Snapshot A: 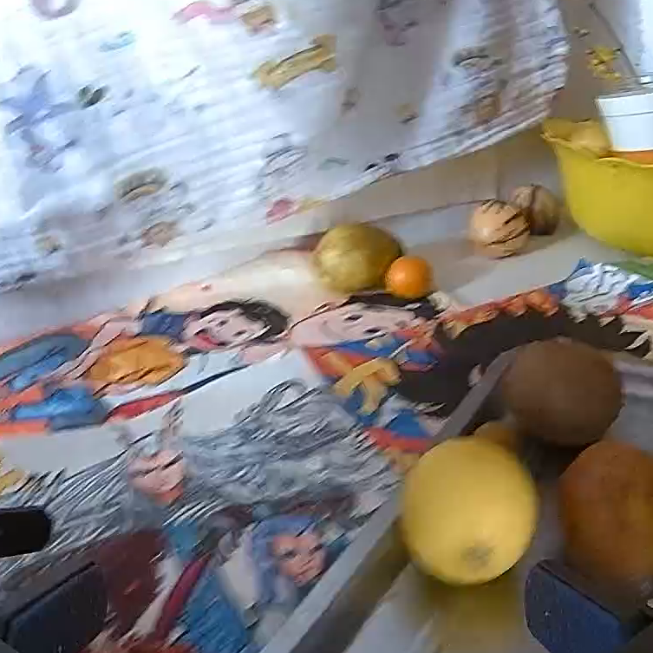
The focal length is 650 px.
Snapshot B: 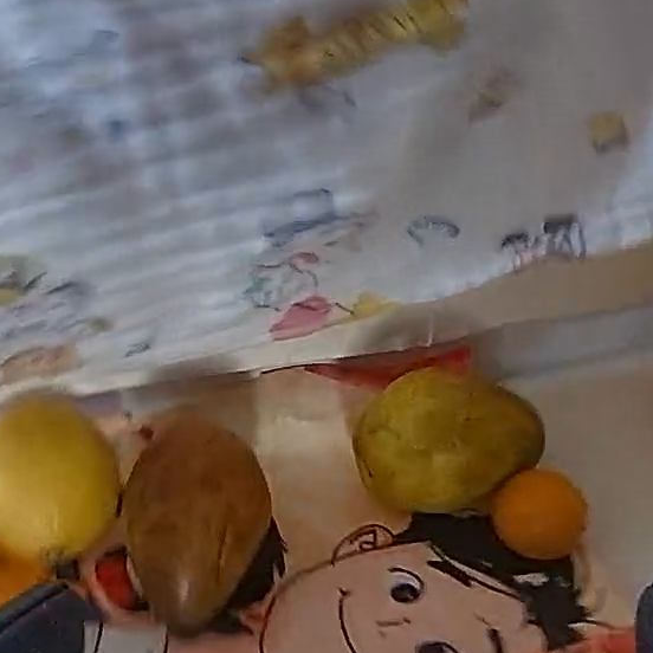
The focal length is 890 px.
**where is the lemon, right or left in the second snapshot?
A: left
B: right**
A

